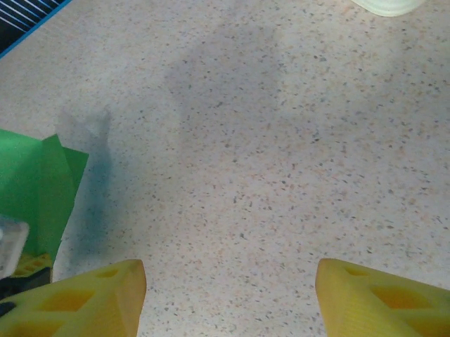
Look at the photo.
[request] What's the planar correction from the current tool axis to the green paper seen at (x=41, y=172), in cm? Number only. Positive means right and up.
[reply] (-19.5, -5.4)
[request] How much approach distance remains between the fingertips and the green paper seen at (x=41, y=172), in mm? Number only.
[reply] 185
